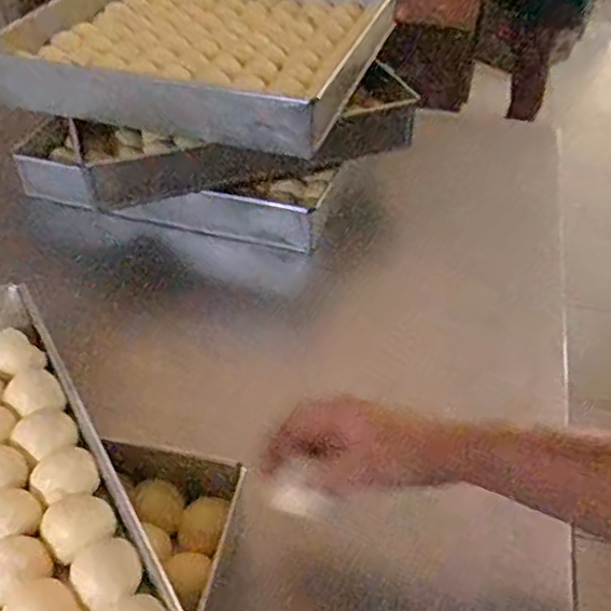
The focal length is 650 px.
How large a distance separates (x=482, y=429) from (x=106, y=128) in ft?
1.856

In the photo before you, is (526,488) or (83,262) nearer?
(526,488)

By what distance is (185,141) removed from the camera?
0.762 meters

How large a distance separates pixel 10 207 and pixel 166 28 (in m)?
0.324

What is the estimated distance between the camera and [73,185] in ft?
2.703

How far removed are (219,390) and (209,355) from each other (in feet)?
0.181

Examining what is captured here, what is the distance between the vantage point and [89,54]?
0.814 metres

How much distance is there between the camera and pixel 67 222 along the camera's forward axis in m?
0.851

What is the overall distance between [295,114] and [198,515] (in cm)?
40.3

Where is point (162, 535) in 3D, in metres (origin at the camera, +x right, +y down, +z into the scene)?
(-0.107, 0.172, 0.477)

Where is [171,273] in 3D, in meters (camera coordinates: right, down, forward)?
(-0.176, -0.042, 0.854)

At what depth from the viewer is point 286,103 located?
66.1cm

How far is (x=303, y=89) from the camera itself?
2.538 feet

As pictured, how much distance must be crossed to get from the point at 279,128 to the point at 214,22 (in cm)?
32.4

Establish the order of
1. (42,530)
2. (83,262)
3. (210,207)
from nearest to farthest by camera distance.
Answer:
(42,530) → (210,207) → (83,262)

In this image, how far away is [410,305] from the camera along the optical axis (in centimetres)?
82.4

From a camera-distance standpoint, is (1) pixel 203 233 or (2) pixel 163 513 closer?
(2) pixel 163 513

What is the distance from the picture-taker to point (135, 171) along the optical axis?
787mm

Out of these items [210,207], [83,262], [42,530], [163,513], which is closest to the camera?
[42,530]

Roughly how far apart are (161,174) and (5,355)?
1.071 feet

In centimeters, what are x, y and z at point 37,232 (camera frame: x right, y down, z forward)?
(-36.0, -9.8, 86.6)

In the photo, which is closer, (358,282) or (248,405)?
(358,282)

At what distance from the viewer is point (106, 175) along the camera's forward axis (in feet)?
2.627
